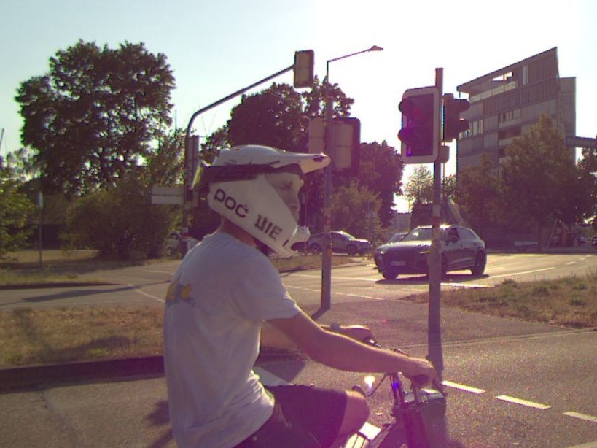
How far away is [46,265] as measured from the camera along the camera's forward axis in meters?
26.3

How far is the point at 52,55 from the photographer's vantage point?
73.3 meters

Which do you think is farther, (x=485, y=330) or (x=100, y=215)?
(x=100, y=215)

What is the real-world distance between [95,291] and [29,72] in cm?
6359

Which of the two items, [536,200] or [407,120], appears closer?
[407,120]

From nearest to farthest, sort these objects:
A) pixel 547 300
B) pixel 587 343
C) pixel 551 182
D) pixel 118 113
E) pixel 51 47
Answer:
pixel 587 343
pixel 547 300
pixel 551 182
pixel 118 113
pixel 51 47

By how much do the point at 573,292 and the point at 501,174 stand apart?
59742 millimetres

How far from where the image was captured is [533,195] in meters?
69.7

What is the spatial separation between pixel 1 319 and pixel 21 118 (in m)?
69.4

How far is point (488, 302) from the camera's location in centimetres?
1181

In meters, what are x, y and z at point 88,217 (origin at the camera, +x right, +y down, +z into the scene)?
(-9.03, -0.28, 33.03)

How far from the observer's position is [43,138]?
73460mm

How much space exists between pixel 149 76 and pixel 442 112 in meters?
66.5

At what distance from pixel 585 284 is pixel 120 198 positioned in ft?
77.5

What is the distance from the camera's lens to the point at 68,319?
9879 mm

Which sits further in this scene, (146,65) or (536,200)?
(146,65)

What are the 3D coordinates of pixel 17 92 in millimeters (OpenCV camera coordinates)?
(-26726, -12244, 73727)

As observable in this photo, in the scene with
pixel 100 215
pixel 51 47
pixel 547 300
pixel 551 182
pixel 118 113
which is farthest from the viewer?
pixel 51 47

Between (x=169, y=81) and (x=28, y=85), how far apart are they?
42.4 feet

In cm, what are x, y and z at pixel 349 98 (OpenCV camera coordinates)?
(499, -1158, 6851)

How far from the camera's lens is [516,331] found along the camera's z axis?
29.9ft

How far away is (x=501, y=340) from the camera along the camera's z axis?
27.6 ft

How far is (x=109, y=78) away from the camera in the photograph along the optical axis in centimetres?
7601
